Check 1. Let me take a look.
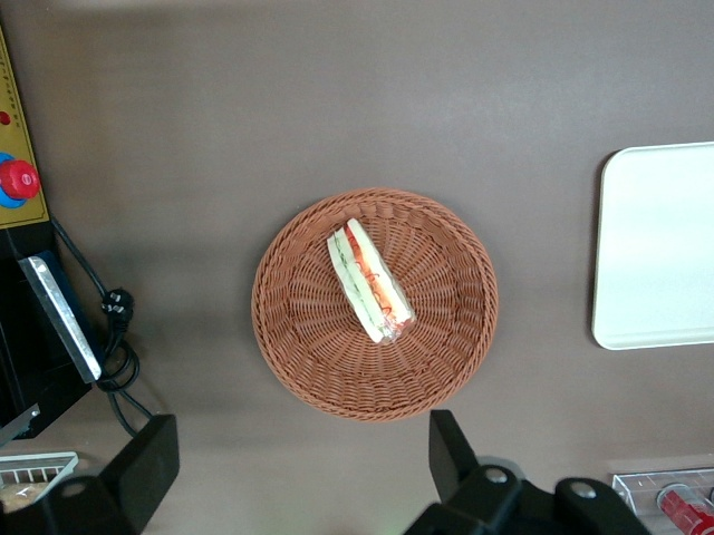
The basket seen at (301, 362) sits 557 mm from the camera.
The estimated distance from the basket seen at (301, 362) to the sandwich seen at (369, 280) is 161 mm.
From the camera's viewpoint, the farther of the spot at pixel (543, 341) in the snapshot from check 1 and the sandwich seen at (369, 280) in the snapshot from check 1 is the spot at pixel (543, 341) in the snapshot from check 1.
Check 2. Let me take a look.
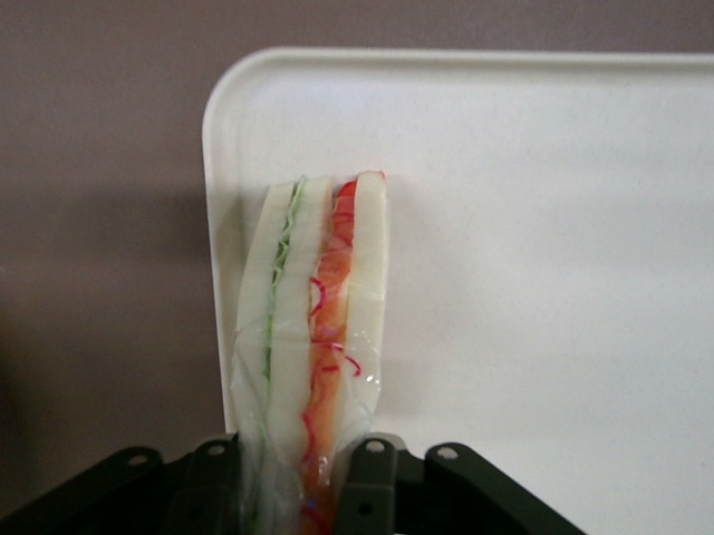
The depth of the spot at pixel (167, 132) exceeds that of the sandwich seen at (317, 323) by 56 mm.
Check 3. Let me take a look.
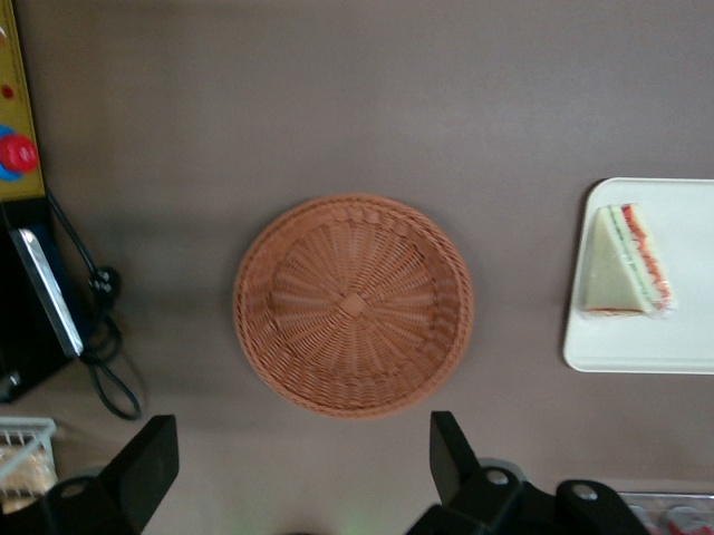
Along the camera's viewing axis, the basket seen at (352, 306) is 571 mm out.
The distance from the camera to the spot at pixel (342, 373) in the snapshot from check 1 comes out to 573 mm.
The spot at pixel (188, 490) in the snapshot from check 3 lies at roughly 668 mm from the camera.
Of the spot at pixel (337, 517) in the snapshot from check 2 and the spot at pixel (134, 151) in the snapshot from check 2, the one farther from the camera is the spot at pixel (134, 151) in the snapshot from check 2.
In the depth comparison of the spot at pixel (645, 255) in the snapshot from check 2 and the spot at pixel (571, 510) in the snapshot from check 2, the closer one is the spot at pixel (645, 255) in the snapshot from check 2.
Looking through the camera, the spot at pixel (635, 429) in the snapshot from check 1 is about 623 mm away.
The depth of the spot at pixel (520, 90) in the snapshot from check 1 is 508 mm.
